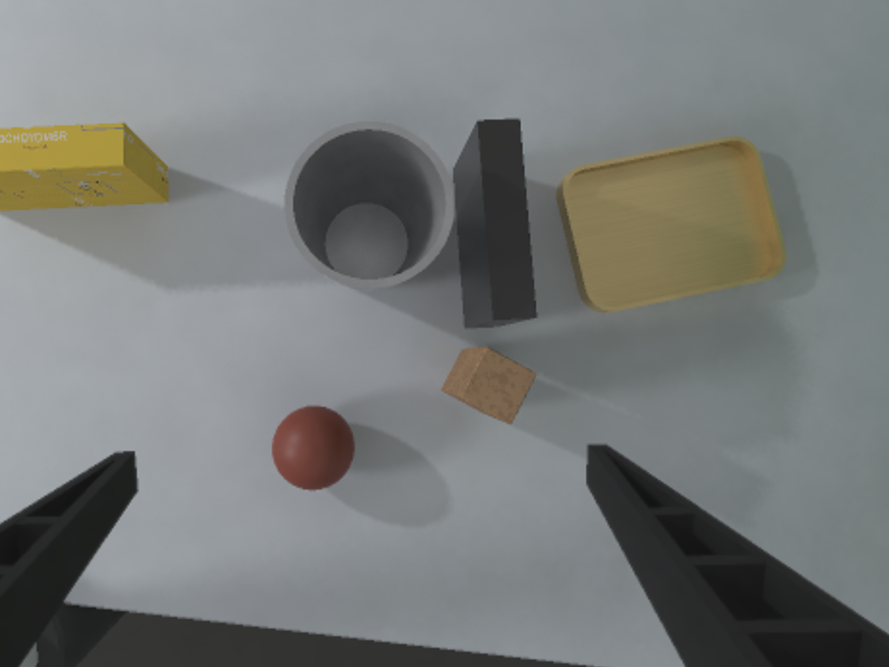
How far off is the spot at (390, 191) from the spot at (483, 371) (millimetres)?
146mm.
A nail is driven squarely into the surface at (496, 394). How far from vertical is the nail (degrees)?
0 degrees.
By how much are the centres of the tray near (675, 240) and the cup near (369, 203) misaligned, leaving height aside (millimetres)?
230mm.
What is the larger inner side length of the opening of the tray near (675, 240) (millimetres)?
148mm.
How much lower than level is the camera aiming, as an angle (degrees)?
83 degrees.
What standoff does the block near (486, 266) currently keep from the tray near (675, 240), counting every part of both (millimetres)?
52mm.
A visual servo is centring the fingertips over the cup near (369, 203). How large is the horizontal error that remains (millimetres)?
108mm.
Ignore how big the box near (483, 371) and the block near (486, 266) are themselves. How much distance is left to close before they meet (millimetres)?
15mm.
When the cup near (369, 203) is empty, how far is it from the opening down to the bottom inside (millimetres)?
136mm.
